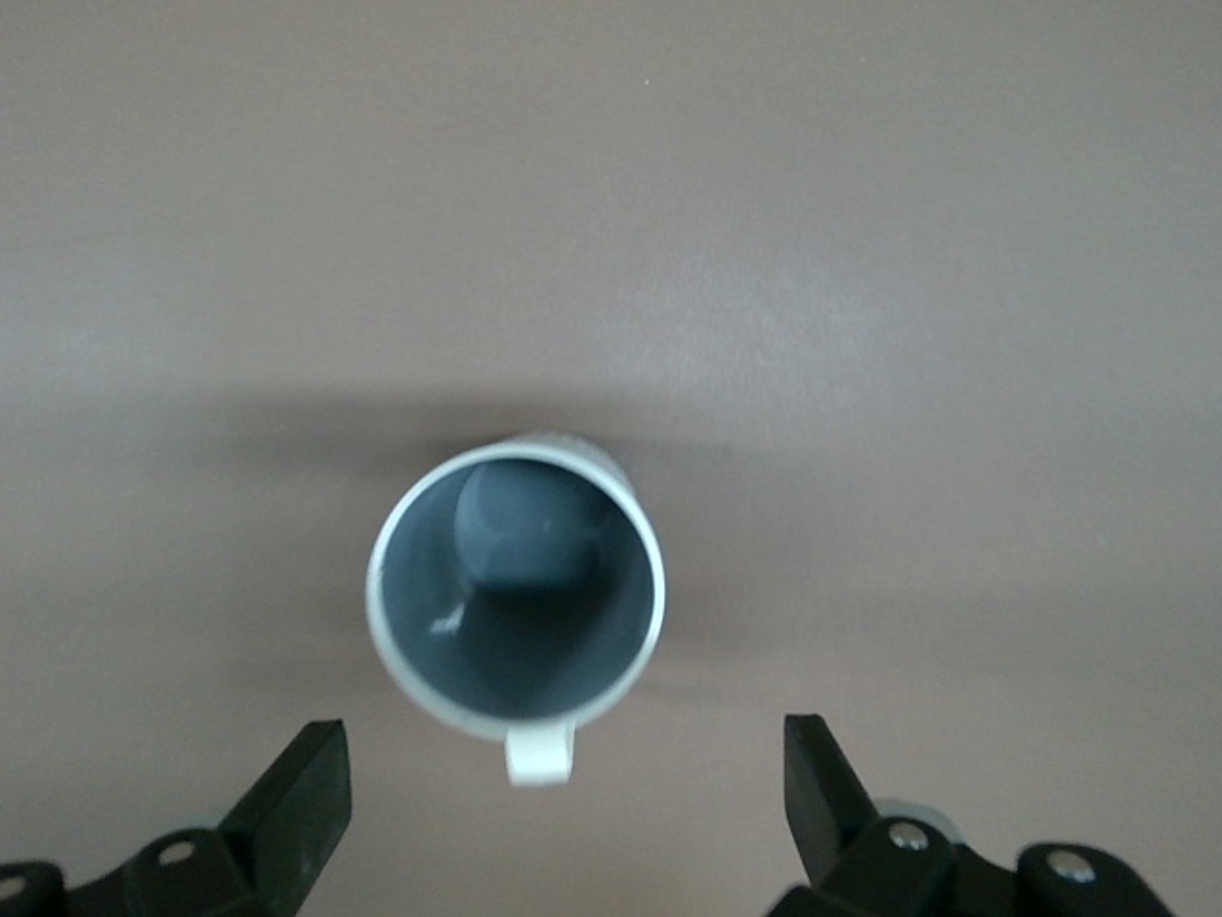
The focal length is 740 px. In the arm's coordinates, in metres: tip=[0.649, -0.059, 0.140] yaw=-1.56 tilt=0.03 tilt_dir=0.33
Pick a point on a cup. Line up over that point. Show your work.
Cup: at (514, 583)
Where the gripper would land: (588, 581)
Error right in the image ≈ -0.029 m
Error up in the image ≈ -0.001 m
Image right, in the arm's axes = (cos(yaw), sin(yaw)) = (cos(-1.56), sin(-1.56)) = (0.011, -1.000)
Image up, in the arm's axes = (-sin(yaw), cos(yaw)) = (1.000, 0.011)
Move = error right · image right + error up · image up = -0.029 · (0.011, -1.000) + (-0.001) · (1.000, 0.011) = (-0.001, 0.029) m
Goal = tip + move = (0.649, -0.059) + (-0.001, 0.029) = (0.648, -0.030) m
Length of the move = √((-0.001)² + 0.029²) = 0.029 m
Lined up before the move (within 0.02 m)? 0.029 ≥ 0.02, so no
